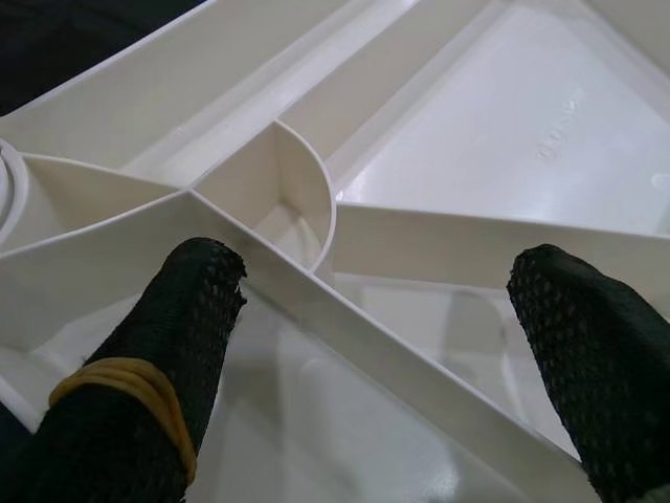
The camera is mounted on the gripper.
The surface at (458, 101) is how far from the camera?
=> 18 cm
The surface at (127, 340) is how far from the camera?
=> 6 cm
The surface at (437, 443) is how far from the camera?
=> 10 cm
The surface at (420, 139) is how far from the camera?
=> 17 cm
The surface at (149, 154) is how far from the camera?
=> 15 cm
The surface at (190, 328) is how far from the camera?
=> 7 cm
